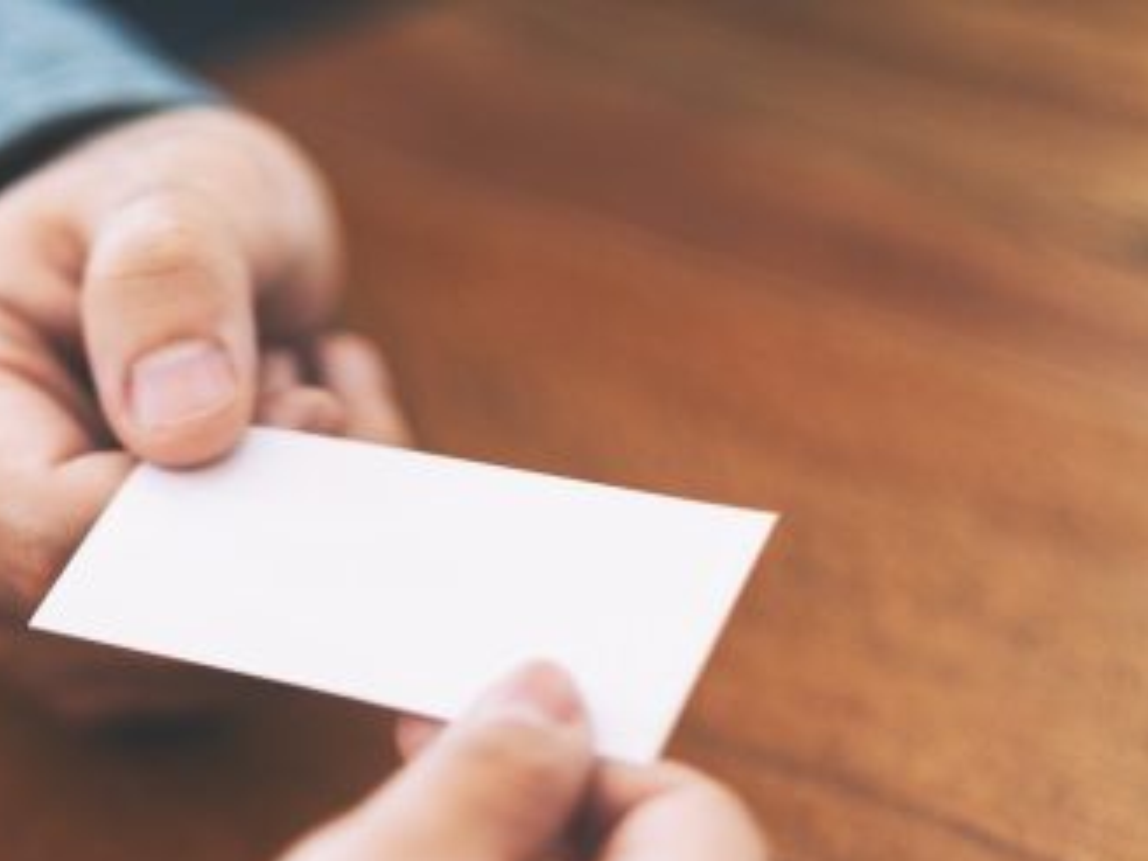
Prompt: how long the blank white business card at (411, 575) in real life
Measure in centimetres.
Response: 8.4 centimeters

Prompt: What's the z-distance of the blank white business card at (411, 575) from the camera, in centimetres?
Response: 40.8 centimeters

